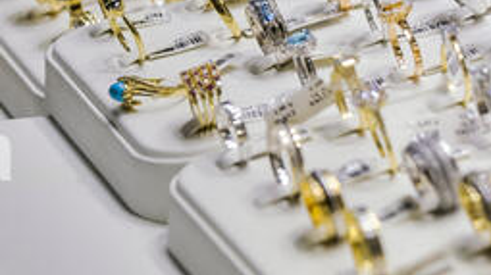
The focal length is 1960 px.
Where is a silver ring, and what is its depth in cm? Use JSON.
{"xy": [434, 174], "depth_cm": 40.1}
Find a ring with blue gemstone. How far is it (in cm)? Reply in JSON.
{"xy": [141, 91], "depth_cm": 45.2}
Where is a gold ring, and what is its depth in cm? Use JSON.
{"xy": [116, 20], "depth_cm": 48.4}
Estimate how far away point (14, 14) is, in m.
0.513
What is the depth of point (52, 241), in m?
0.424
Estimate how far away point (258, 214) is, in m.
0.407
